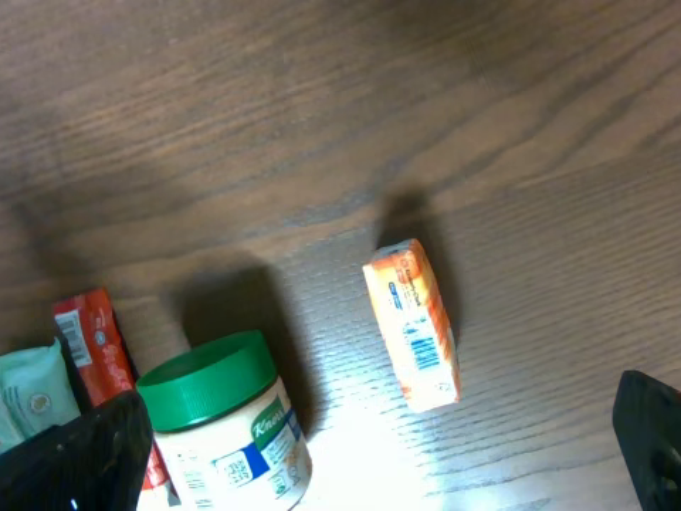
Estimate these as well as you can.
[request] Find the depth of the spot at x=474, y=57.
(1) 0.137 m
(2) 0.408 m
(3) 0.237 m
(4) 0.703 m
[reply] (3)
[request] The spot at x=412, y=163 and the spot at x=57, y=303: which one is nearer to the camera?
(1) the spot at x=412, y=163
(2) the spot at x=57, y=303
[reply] (1)
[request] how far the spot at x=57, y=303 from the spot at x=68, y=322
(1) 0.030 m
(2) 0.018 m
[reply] (2)
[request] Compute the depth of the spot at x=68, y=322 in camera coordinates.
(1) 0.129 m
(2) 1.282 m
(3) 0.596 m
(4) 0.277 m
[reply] (4)
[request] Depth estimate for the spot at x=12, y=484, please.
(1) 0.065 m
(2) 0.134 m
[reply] (1)
